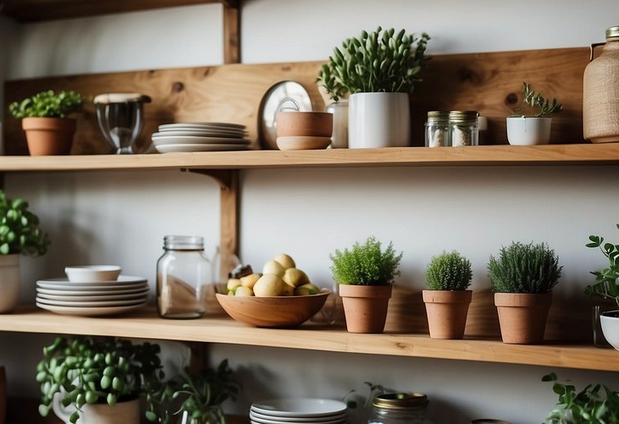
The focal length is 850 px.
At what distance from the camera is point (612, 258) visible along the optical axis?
192 cm

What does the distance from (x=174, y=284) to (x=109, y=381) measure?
299mm

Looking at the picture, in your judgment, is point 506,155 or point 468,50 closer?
point 506,155

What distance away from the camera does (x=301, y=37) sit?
232cm

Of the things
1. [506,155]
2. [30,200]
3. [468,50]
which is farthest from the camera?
[30,200]

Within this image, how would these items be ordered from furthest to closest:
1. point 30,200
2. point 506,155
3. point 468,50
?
point 30,200 > point 468,50 > point 506,155

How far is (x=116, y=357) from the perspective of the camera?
2.24 m

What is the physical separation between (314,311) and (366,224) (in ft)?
0.98

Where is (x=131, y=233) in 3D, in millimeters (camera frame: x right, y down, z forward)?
(-523, 62, 2483)

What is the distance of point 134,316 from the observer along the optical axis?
226 cm

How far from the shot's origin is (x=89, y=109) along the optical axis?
2.50m

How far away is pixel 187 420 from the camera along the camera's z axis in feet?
7.22

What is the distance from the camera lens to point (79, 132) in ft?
8.21

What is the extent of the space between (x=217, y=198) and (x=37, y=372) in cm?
74

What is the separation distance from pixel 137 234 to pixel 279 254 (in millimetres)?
456

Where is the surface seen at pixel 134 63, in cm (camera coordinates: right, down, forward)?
(-52, -44, 250)

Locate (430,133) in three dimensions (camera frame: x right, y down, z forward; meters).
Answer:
(0.28, -0.18, 1.99)

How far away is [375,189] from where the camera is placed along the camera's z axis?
224cm

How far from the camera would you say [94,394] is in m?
2.17

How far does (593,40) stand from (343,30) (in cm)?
62

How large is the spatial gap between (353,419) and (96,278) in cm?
78

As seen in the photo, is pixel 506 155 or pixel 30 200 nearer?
pixel 506 155

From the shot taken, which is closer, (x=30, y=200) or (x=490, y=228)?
(x=490, y=228)
